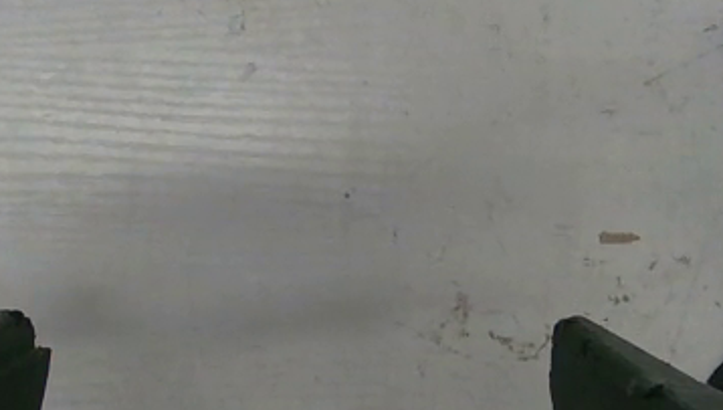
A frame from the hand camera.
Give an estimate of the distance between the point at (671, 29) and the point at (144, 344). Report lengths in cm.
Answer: 17.4
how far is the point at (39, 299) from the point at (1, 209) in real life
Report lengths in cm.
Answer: 2.5
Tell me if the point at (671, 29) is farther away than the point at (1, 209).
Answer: Yep
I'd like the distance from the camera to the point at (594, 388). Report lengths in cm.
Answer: 12.6
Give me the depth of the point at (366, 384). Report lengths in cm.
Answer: 24.1
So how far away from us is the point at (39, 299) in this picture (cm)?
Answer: 22.3
